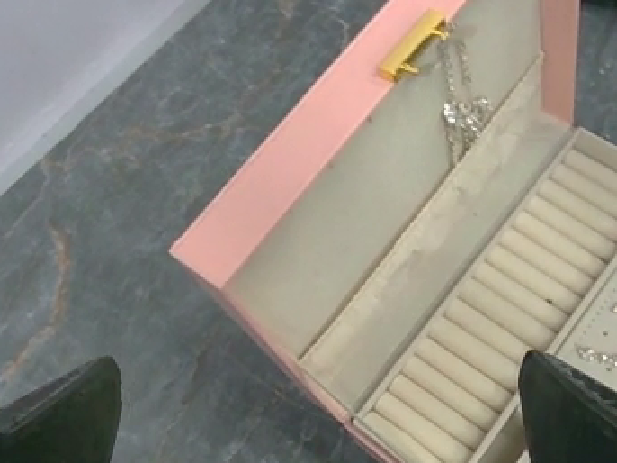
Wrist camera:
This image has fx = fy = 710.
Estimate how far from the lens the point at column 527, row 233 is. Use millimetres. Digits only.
418
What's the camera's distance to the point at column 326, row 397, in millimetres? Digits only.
339
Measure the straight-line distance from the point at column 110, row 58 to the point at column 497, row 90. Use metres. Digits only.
0.350
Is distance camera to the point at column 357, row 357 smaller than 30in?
Yes.
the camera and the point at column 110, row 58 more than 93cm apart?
No.
